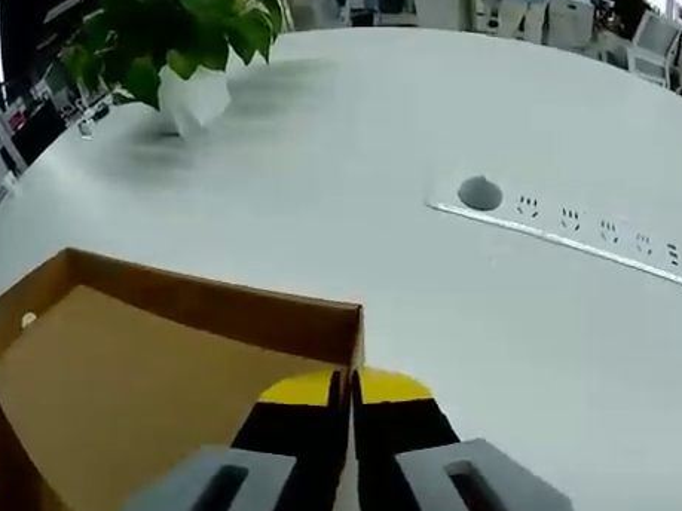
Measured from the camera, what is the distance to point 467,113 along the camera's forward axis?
0.333 m

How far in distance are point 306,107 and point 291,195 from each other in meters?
0.188

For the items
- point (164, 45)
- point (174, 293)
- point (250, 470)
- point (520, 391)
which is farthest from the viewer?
point (164, 45)

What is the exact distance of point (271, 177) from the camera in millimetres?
321

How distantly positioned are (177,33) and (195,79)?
0.101 m

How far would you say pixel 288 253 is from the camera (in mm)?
254

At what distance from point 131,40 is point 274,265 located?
360 mm

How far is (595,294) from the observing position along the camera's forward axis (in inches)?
6.89

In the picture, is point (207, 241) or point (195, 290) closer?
point (195, 290)

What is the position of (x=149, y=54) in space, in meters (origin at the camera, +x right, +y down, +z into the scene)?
(-0.251, -0.254, 0.286)

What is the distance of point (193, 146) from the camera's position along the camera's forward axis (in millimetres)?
412

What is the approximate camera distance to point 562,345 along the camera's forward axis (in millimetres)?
164

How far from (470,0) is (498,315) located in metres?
3.158

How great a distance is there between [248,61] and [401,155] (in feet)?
1.062

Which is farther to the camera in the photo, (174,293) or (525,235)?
(525,235)

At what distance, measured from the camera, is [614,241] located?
0.194 m

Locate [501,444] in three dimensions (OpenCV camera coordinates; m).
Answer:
(0.091, 0.112, 0.140)

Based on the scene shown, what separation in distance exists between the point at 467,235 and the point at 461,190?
5.2 centimetres

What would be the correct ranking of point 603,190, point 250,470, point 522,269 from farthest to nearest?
1. point 603,190
2. point 522,269
3. point 250,470

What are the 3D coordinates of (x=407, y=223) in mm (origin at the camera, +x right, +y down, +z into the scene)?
(54, -26, 250)

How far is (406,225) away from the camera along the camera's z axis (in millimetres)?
249

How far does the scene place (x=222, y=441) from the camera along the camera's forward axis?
0.441 feet
